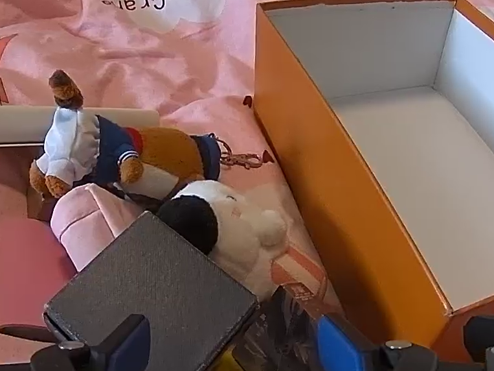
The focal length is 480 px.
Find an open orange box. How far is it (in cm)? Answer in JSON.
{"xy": [335, 191], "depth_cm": 29.1}
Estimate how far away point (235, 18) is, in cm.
51.7
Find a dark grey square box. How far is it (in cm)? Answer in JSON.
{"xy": [154, 294], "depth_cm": 20.6}
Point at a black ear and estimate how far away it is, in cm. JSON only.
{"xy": [192, 222], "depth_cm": 24.7}
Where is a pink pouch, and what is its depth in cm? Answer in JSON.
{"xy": [86, 222], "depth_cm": 24.9}
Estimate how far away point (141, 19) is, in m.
0.518
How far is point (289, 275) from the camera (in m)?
0.278
